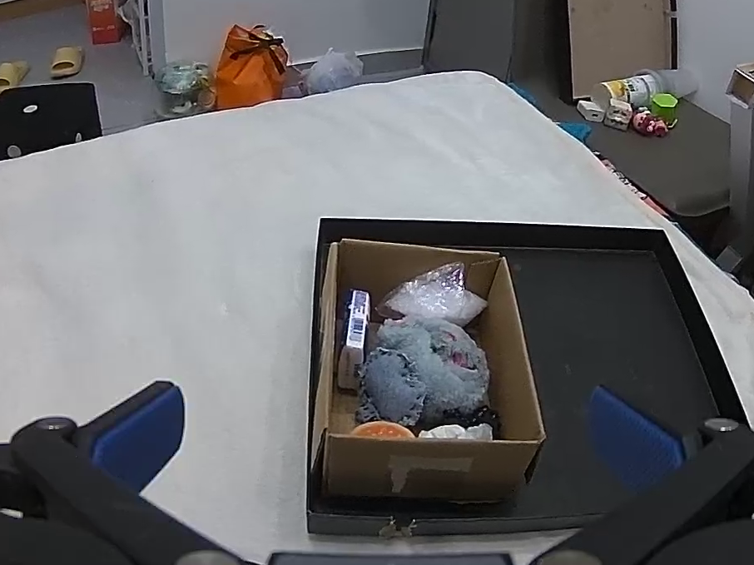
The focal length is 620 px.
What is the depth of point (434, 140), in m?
0.80
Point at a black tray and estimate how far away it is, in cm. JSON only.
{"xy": [610, 309], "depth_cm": 58.3}
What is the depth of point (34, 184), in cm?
66.0
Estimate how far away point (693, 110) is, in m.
1.06
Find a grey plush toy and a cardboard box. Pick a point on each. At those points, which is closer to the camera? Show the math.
Grey plush toy: at (425, 373), depth ≈ 43.1 cm
Cardboard box: at (360, 467), depth ≈ 36.9 cm
Depths: 36.9 < 43.1
Closer: cardboard box
